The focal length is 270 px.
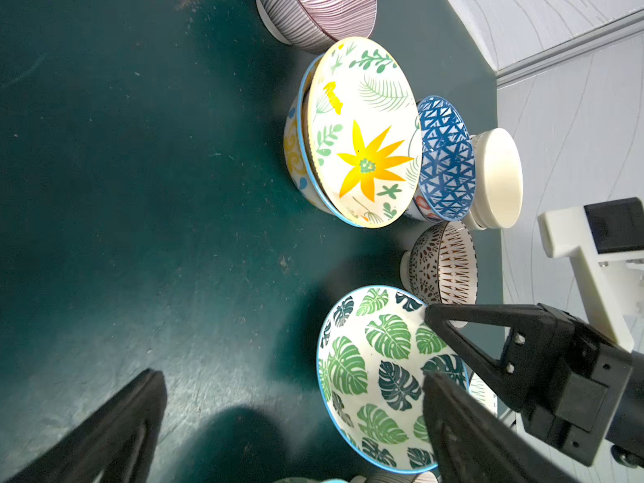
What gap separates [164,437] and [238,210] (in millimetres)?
134

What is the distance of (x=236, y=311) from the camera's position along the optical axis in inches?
7.16

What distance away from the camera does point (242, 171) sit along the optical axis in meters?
0.188

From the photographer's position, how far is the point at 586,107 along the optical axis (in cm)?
59.7

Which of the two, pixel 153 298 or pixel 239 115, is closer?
pixel 153 298

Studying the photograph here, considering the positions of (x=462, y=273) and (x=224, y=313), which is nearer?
(x=224, y=313)

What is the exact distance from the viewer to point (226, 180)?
179mm

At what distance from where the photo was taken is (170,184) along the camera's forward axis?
153mm

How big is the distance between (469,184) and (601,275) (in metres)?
0.142

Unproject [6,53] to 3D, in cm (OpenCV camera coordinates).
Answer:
(-14.1, -7.9, 10.5)

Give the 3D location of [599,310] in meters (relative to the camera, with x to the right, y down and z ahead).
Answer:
(0.170, 0.040, 0.187)

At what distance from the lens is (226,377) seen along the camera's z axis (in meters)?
0.175

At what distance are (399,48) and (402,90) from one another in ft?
0.633

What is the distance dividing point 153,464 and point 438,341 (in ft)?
0.709

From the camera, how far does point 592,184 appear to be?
58.5 centimetres

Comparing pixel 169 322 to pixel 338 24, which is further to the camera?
pixel 338 24

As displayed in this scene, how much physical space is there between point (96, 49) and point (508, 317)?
0.298 metres

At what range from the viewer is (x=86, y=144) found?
125 millimetres

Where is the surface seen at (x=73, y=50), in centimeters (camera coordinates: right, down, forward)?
(-12.5, -9.0, 12.2)

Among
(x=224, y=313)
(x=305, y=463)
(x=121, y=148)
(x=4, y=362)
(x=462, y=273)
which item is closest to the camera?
(x=4, y=362)

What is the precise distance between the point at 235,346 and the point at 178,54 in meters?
0.180

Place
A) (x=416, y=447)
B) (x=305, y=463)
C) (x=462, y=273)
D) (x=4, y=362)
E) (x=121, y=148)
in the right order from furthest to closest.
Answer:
(x=462, y=273) → (x=305, y=463) → (x=416, y=447) → (x=121, y=148) → (x=4, y=362)

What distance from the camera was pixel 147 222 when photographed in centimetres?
14.4
